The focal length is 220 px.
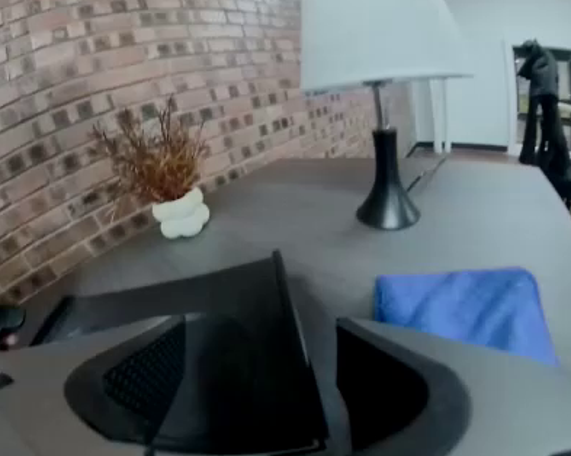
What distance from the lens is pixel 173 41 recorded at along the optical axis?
50.8 centimetres

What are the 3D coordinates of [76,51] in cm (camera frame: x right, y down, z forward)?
(-54.9, -47.5, 31.8)

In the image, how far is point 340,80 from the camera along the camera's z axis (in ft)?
0.609

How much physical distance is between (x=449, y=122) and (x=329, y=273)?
3.264m

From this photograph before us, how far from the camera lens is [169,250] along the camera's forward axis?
1.263 feet

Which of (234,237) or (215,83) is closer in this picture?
(234,237)

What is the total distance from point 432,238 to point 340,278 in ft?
0.449

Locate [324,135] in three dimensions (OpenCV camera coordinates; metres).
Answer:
(0.236, -0.529, 1.204)

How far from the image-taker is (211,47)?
607 mm

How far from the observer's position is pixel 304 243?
1.064ft

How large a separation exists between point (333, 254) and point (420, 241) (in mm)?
116

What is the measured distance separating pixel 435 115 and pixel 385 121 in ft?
10.071

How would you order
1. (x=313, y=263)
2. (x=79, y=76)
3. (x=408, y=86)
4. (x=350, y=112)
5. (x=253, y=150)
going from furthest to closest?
(x=408, y=86)
(x=350, y=112)
(x=253, y=150)
(x=79, y=76)
(x=313, y=263)

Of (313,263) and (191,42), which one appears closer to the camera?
(313,263)

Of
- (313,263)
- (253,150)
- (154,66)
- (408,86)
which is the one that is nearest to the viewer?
(313,263)

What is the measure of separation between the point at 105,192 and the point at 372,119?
6.209 ft

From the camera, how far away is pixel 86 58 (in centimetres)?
34.6

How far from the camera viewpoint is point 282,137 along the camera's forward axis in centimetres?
95.9

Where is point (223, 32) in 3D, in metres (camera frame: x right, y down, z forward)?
(-0.213, -0.734, 0.619)

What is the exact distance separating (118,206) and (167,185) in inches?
13.27

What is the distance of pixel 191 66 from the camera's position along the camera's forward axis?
0.578 m

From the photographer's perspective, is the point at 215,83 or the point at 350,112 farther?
the point at 350,112

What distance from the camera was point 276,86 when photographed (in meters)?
0.870
